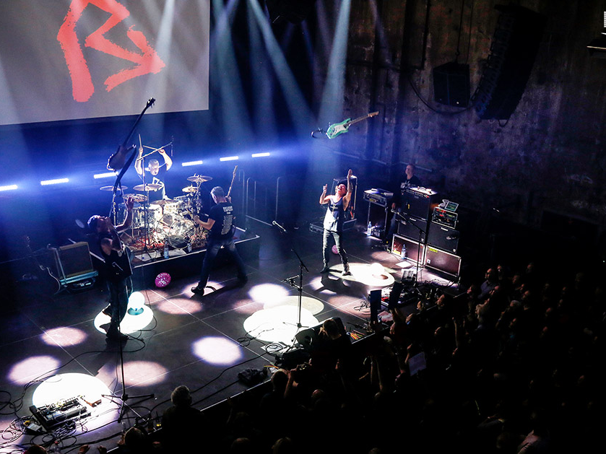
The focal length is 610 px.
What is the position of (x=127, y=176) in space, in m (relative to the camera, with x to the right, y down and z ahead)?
(-3.02, -0.87, 10.44)

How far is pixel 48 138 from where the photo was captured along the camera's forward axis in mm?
9404

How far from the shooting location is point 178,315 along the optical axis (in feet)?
25.9

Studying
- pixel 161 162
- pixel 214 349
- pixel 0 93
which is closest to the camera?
pixel 214 349

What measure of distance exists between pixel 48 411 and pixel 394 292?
4032 millimetres

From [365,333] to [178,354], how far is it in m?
2.25

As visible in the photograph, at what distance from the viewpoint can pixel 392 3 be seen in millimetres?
11126

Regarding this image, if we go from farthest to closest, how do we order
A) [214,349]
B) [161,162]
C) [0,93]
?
1. [161,162]
2. [0,93]
3. [214,349]

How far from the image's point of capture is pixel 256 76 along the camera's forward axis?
1200 cm

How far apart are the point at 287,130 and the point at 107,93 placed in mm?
4203

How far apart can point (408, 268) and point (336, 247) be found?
128 cm

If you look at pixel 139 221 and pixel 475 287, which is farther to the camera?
pixel 139 221

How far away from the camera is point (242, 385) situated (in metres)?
6.39

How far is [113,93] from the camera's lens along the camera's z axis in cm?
975

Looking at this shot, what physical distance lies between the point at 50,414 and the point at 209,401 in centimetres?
149

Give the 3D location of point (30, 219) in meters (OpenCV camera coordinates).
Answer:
(-4.21, -0.12, 9.39)

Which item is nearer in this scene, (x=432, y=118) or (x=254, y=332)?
(x=254, y=332)

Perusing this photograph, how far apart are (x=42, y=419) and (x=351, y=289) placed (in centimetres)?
461

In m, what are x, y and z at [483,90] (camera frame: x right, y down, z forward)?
(2.78, -2.10, 9.35)

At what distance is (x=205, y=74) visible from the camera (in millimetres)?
10952

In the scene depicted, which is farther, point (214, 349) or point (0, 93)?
point (0, 93)

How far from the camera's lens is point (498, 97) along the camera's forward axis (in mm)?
9205

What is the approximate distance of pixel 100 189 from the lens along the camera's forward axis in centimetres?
994
